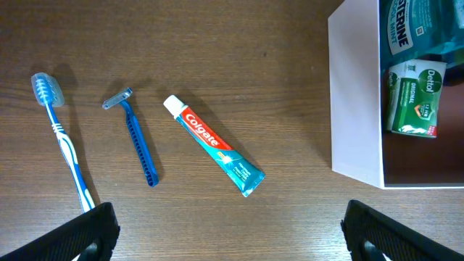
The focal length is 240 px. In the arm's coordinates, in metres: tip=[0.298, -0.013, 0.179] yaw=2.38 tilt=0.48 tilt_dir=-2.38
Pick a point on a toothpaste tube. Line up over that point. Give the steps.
Toothpaste tube: pixel (245, 175)
Going straight down, the gripper lands at: (227, 164)
Offset right in the picture ≈ 0.021 m
Offset up in the picture ≈ -0.012 m
Picture right, in the arm's axes = (cos(yaw), sin(yaw)) = (cos(2.38), sin(2.38)) = (-0.724, 0.690)
Picture up, in the arm's axes = (-sin(yaw), cos(yaw)) = (-0.690, -0.724)
Move = offset right × picture right + offset up × picture up = 0.021 × (-0.724, 0.690) + (-0.012) × (-0.690, -0.724) = (-0.007, 0.023) m
New position = tip + move = (0.298, -0.013) + (-0.007, 0.023) = (0.291, 0.010) m
Distance to move = √((-0.007)² + 0.023²) = 0.024 m
Lined up before the move (within 0.02 m)? 0.024 ≥ 0.02, so no
